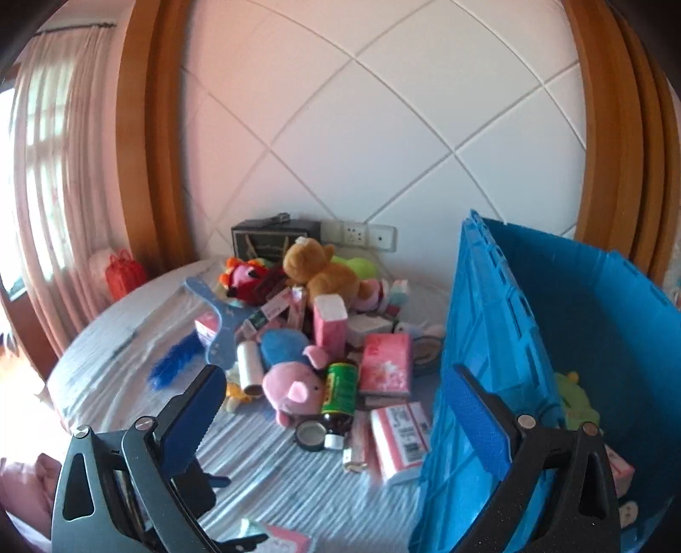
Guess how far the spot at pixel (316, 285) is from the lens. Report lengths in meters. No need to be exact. The distance from the camera to the spot at pixel (316, 285) is 0.51m.
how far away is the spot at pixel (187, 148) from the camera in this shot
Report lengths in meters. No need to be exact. In this image, the depth of the spot at pixel (187, 148) is roughly 0.86m.
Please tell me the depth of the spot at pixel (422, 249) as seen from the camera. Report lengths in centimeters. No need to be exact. From where the picture was taken, the spot at pixel (422, 249) is about 79cm away.
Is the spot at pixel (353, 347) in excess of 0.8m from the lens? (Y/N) N.
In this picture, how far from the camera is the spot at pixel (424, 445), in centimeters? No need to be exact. Measured from the camera, the spot at pixel (424, 445) is 30cm away.
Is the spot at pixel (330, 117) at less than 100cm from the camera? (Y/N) Y.
